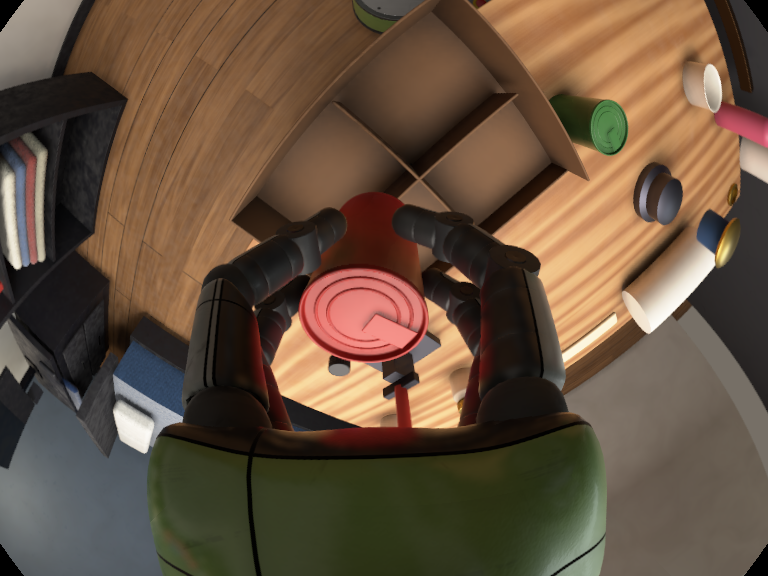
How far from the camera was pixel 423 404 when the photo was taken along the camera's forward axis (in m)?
0.616

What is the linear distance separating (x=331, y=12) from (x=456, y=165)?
90.1 centimetres

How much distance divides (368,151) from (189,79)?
3.486 feet

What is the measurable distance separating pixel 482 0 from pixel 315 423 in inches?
94.80

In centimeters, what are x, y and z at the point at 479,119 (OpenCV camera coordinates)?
(9.3, -16.3, 22.4)

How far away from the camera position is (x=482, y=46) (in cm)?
18.5

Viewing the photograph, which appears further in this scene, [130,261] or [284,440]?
[130,261]

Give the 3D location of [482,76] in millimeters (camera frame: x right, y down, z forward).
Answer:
(108, -232, 229)

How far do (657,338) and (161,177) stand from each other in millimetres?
3842

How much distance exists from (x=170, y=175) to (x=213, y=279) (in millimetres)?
1305

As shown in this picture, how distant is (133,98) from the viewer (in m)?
0.641

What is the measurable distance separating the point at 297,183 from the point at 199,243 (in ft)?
3.707

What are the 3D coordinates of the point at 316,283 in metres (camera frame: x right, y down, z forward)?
(-0.029, -0.002, 0.116)

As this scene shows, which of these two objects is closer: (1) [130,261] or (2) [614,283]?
(2) [614,283]

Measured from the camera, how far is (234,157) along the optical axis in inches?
35.57

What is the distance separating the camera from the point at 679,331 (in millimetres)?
1531

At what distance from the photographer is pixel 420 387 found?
0.568 m

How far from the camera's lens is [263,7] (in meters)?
0.553

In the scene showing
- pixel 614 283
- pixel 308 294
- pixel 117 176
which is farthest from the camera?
pixel 117 176

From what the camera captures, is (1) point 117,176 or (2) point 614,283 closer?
(2) point 614,283

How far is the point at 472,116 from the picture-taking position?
24.4cm

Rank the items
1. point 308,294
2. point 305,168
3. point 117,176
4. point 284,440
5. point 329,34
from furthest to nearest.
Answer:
point 117,176
point 329,34
point 305,168
point 308,294
point 284,440

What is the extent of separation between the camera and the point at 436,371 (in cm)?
53.5
